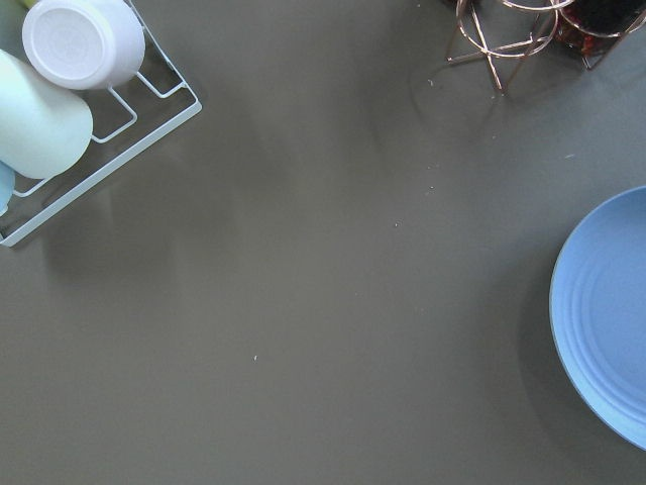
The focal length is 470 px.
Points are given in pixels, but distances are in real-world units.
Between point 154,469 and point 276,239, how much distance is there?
221mm

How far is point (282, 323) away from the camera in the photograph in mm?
416

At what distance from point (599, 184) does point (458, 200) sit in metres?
0.129

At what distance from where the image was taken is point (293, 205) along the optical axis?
43.8 centimetres

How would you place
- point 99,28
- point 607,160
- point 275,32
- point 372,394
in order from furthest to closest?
point 275,32
point 607,160
point 372,394
point 99,28

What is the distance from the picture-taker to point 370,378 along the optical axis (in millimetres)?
403

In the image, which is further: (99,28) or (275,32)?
(275,32)

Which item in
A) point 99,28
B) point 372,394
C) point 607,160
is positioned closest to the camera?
point 99,28

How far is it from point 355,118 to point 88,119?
233 mm

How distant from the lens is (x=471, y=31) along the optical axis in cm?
46.4

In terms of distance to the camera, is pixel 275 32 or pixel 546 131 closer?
pixel 546 131

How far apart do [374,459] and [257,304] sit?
16.4 centimetres

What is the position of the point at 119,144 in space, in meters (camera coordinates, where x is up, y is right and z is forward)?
(0.098, -0.199, 0.458)

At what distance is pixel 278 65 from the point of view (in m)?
0.469

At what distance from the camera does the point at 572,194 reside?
0.428 metres

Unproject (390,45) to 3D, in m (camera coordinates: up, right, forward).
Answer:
(0.198, 0.066, 0.467)

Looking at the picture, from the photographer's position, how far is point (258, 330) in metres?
0.416

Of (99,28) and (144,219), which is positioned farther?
(144,219)

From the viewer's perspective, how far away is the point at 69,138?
0.352 meters

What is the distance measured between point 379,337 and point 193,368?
0.541 ft

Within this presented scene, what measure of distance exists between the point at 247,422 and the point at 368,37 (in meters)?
0.381

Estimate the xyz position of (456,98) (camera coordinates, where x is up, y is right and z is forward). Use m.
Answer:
(0.141, 0.128, 0.452)

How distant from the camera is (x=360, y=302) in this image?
417 mm
